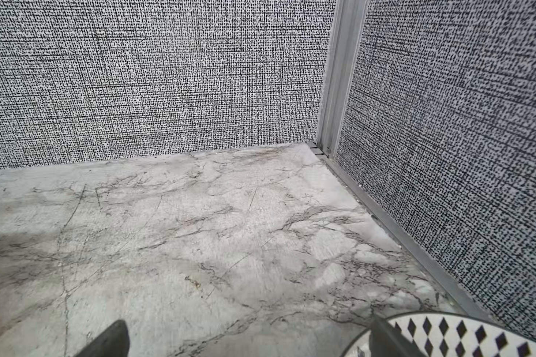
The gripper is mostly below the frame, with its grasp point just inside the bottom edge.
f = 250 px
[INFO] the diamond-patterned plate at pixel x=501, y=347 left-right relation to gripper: right
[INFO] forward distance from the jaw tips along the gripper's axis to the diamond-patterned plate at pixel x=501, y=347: 0.05 meters
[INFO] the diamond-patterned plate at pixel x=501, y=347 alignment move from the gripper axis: 0.17 meters to the right; 0.08 meters down
